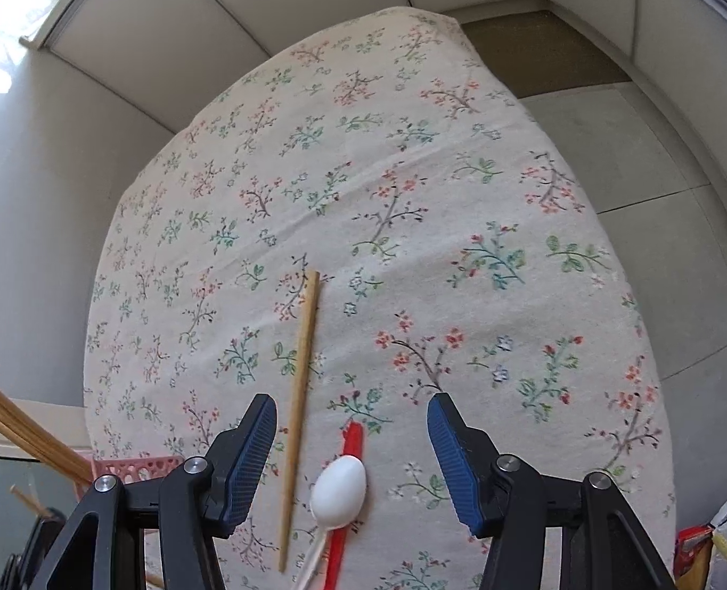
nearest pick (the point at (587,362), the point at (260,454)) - the point at (260,454)
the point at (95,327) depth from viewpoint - 363 millimeters
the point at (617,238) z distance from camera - 423 millimeters
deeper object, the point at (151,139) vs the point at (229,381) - the point at (151,139)
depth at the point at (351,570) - 167 millimeters
